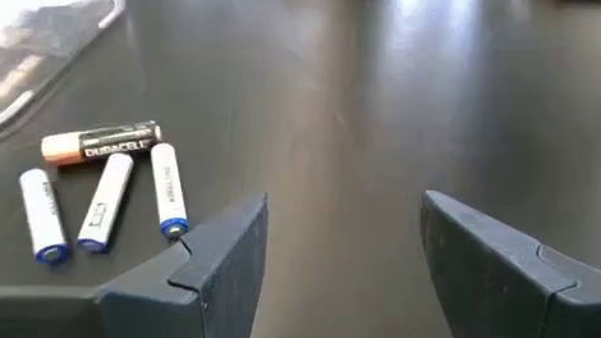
### What's the straight-line gap from fingertip to the dark copper-tipped battery @ (x=82, y=146)?
A: 7 centimeters
B: 13 centimeters
C: 27 centimeters
D: 3 centimeters
B

### Verify: TCP axis passes within 4.7 centimeters of the white Kirkland battery @ (x=173, y=223).
A: Yes
B: No
B

### how far in front of the tool tip is the white Kirkland battery @ (x=173, y=223), along the approach
A: 7 centimeters
B: 9 centimeters
C: 5 centimeters
C

